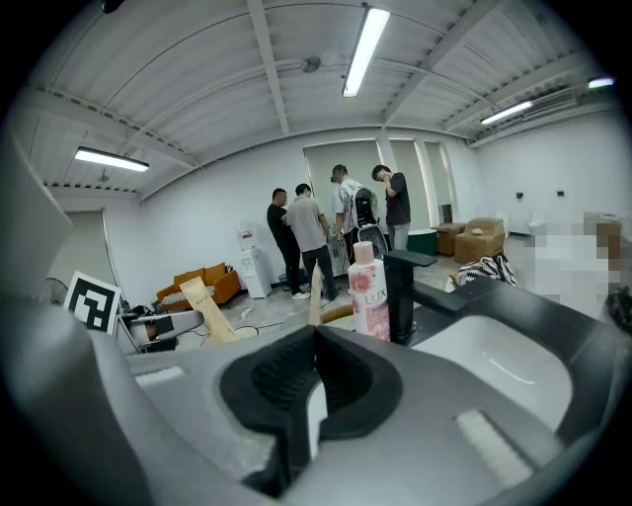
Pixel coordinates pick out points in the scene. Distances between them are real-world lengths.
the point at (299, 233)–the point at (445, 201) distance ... 377 centimeters
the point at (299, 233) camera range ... 180 centimeters
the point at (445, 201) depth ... 293 centimeters
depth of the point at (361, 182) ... 272 centimeters
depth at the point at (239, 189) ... 251 centimeters
